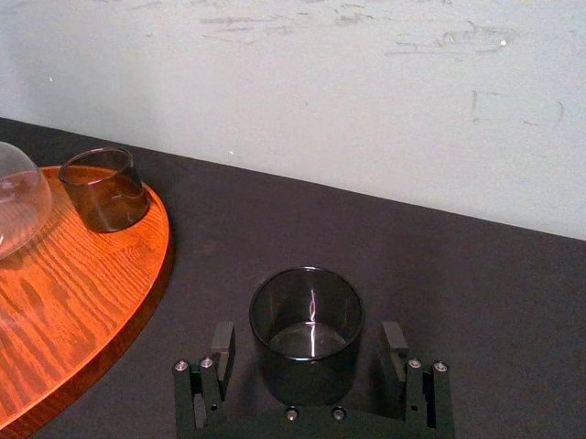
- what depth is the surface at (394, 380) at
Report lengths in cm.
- 15 centimeters.
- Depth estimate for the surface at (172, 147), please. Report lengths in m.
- 0.49 meters.
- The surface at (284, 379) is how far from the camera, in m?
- 0.20 meters.
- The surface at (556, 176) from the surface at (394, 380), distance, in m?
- 0.27 meters.
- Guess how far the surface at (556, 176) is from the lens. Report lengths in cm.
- 31 centimeters.
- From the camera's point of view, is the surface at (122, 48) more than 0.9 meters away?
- No.
